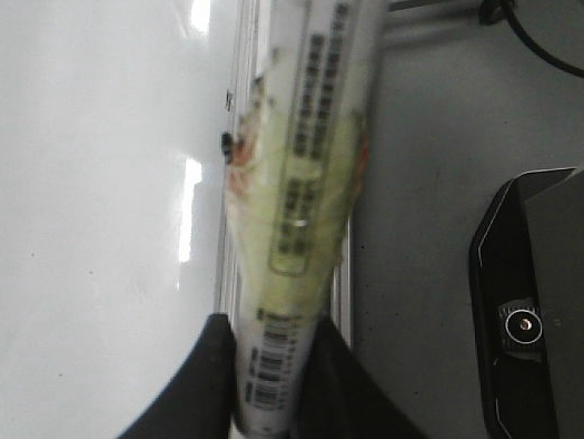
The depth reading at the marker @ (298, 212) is 7.7 centimeters.
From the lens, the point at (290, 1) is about 6.4 centimeters away.
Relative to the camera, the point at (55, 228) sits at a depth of 20.9 centimeters.
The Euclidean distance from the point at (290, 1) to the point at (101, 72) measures 18.9 centimeters.
